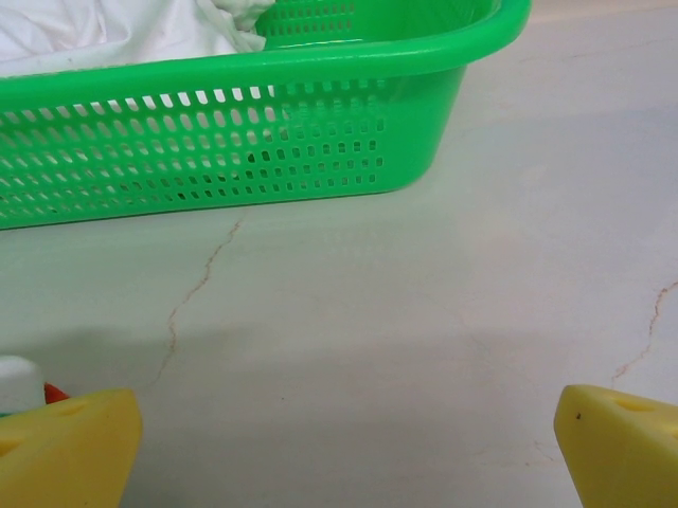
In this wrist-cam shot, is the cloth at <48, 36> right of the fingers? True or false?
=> False
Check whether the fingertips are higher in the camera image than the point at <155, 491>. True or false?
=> True
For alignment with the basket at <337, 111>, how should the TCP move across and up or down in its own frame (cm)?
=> Left: 0.3 cm, up: 5.0 cm
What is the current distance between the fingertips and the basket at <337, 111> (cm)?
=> 12.5 cm
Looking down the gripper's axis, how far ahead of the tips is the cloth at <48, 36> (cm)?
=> 17.5 cm
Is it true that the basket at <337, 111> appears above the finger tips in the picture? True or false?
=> True
